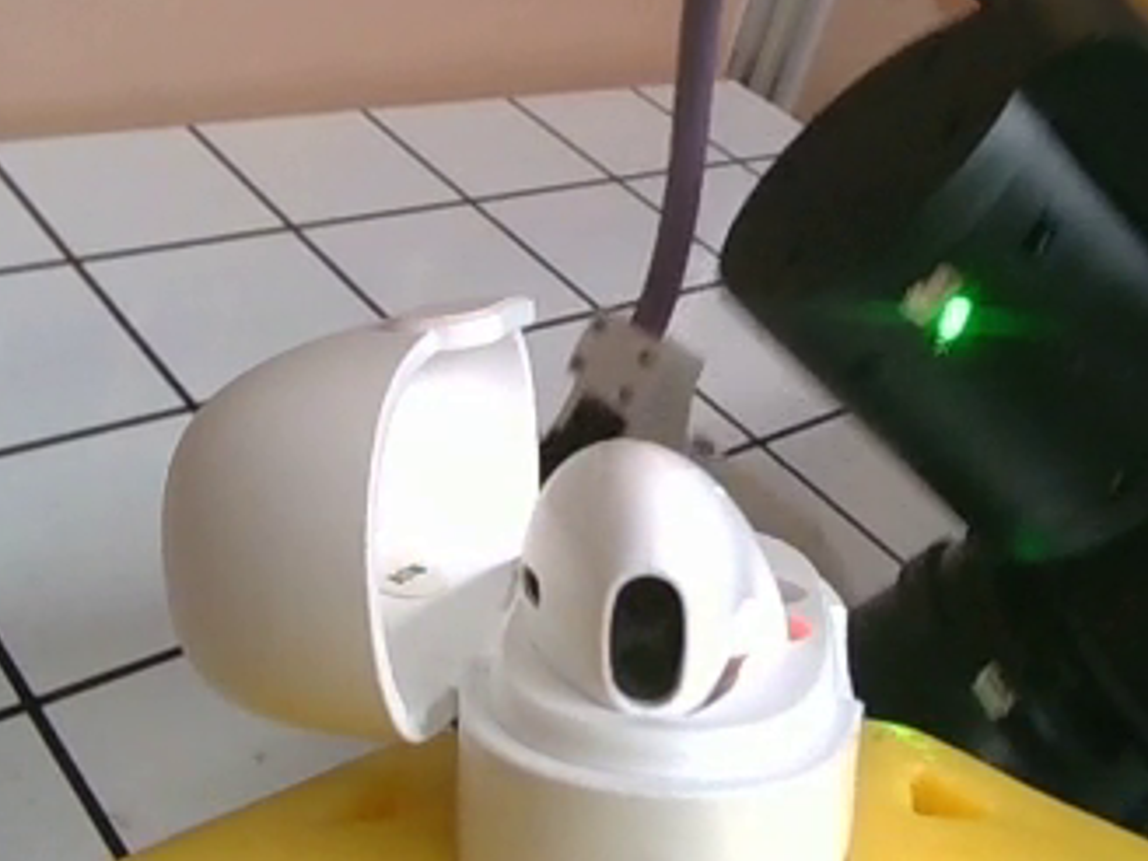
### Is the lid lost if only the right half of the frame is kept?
Yes.

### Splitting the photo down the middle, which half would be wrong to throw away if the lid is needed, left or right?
Left.

